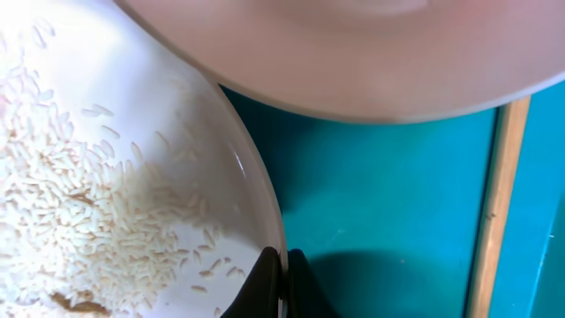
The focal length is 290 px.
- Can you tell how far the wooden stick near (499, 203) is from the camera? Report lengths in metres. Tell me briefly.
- Measured from the camera, the wooden stick near (499, 203) is 0.109 metres away.
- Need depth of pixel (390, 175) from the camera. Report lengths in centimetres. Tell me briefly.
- In this image, the depth of pixel (390, 175) is roughly 10.8 centimetres.
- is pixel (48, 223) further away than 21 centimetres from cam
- no
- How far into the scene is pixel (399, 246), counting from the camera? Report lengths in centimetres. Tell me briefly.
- From the viewpoint of this photo, pixel (399, 246) is 11.9 centimetres away.
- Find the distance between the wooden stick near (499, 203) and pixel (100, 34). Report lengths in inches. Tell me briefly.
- The distance of the wooden stick near (499, 203) from pixel (100, 34) is about 6.1 inches.
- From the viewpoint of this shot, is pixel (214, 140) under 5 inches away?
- yes
